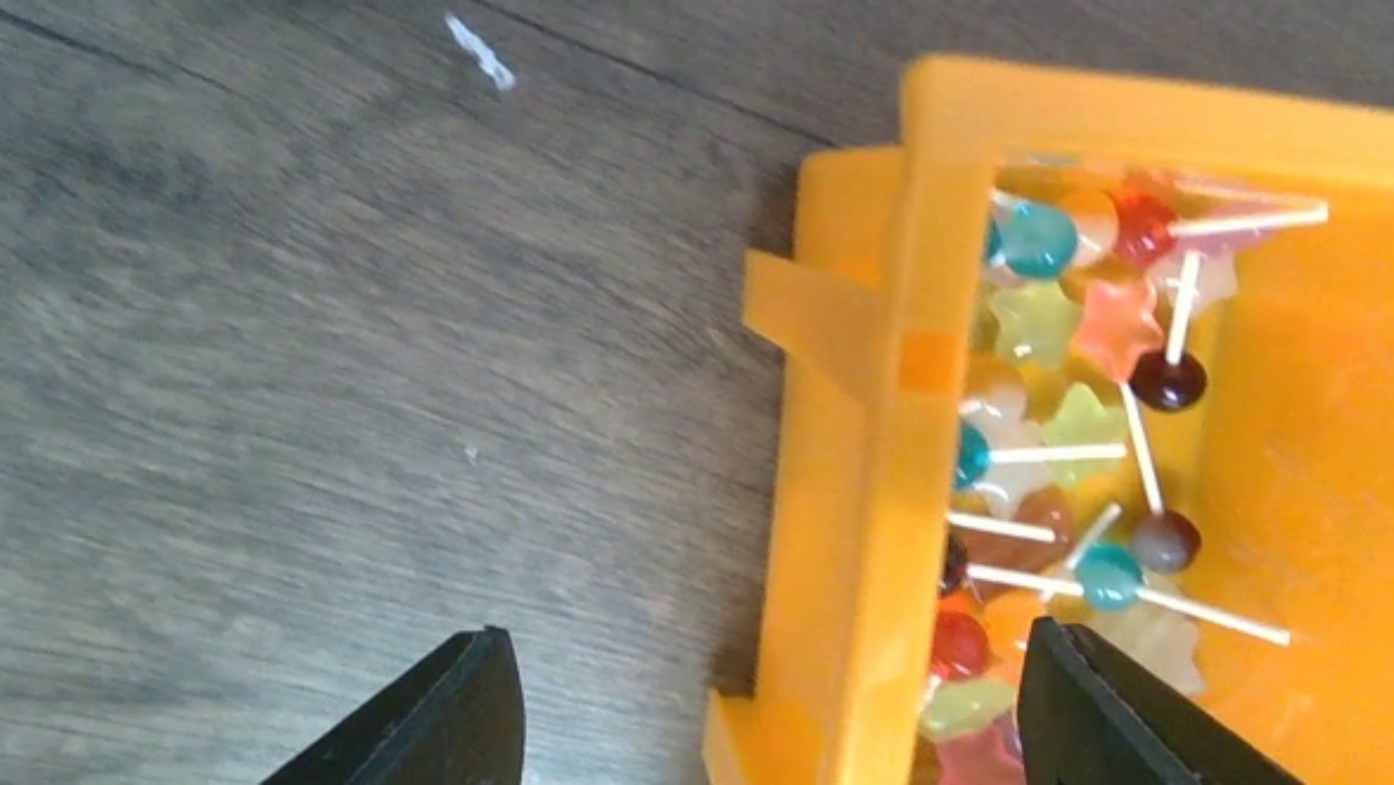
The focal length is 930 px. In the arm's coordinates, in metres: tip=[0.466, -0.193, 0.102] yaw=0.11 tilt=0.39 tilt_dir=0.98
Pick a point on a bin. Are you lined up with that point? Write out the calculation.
Bin: pixel (1345, 451)
Where the gripper would land: (654, 458)
Gap right in the image ≈ 0.125 m
Gap up in the image ≈ 0.001 m
Image right, in the arm's axes = (cos(yaw), sin(yaw)) = (cos(0.11), sin(0.11)) = (0.994, 0.110)
Image up, in the arm's axes = (-sin(yaw), cos(yaw)) = (-0.110, 0.994)
Move = gap right · image right + gap up · image up = 0.125 · (0.994, 0.110) + 0.001 · (-0.110, 0.994) = (0.124, 0.015) m
Target = tip + move = (0.466, -0.193) + (0.124, 0.015) = (0.590, -0.178) m
Distance to move = √(0.124² + 0.015²) = 0.125 m
Lined up (within 0.02 m)? 0.125 ≥ 0.02, so no
